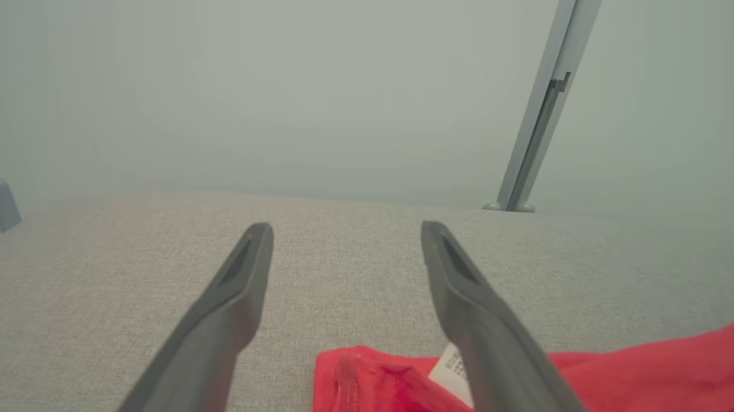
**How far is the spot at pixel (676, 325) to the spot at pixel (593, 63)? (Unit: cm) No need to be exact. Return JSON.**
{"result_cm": 53}

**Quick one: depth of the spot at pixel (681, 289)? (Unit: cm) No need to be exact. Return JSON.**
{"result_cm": 33}

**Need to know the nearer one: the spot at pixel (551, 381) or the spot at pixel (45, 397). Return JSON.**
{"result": "spot at pixel (551, 381)"}

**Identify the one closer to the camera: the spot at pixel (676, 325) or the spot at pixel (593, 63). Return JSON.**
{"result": "spot at pixel (676, 325)"}

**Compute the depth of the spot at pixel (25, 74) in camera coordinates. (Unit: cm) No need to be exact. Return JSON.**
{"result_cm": 56}

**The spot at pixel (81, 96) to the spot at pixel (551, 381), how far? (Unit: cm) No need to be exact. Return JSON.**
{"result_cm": 76}

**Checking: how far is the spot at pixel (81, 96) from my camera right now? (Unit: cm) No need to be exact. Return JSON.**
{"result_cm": 59}

